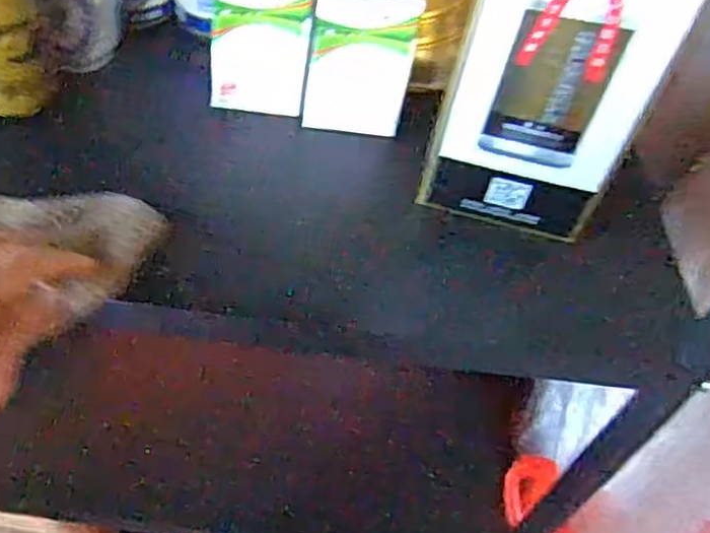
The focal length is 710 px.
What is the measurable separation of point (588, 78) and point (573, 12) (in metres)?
0.039

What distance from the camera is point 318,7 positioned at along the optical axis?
444 millimetres

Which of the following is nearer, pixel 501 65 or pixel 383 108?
pixel 501 65

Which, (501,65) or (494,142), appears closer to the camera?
(501,65)

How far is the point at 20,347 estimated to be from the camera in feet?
1.158

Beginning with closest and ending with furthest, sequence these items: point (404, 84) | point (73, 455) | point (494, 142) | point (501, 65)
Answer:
point (501, 65)
point (494, 142)
point (404, 84)
point (73, 455)

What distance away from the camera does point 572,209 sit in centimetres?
45.3

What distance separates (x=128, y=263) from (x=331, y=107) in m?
0.191

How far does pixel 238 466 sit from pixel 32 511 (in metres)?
0.251

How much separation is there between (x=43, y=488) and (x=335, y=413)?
361mm

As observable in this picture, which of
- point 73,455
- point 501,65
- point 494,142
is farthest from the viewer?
point 73,455

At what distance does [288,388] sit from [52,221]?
50.8 centimetres

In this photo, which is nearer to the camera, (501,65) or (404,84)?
(501,65)

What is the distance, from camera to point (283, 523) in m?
0.856

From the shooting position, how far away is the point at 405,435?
0.822 meters

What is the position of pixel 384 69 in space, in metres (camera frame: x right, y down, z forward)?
(0.018, -0.133, 0.480)

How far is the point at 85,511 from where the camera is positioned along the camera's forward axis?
0.849 meters

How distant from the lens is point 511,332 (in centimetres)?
78.9

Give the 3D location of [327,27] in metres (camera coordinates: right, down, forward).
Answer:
(-0.019, -0.154, 0.454)

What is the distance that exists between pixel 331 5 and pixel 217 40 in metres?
0.084

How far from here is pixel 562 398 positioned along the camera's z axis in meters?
0.817

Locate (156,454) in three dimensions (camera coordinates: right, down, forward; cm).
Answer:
(-24.8, 23.1, 87.1)

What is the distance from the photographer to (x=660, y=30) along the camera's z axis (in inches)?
14.08
